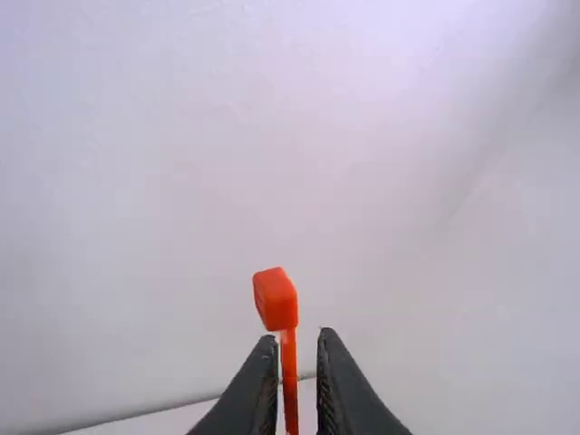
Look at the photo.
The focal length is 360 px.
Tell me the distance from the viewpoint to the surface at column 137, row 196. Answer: 396 mm
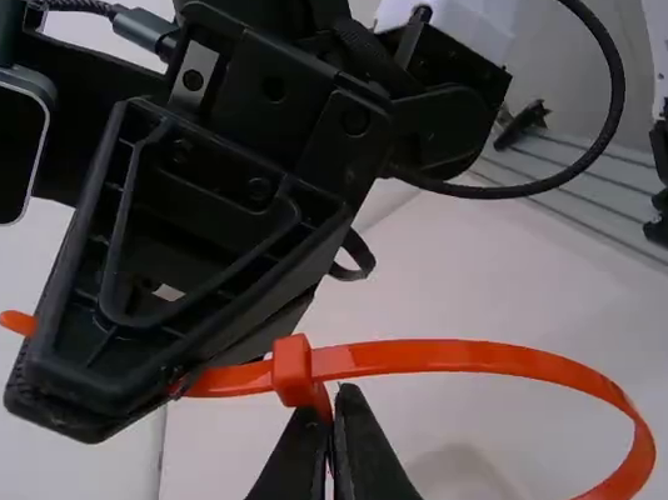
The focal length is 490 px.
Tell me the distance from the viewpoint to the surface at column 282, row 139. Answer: 132 mm
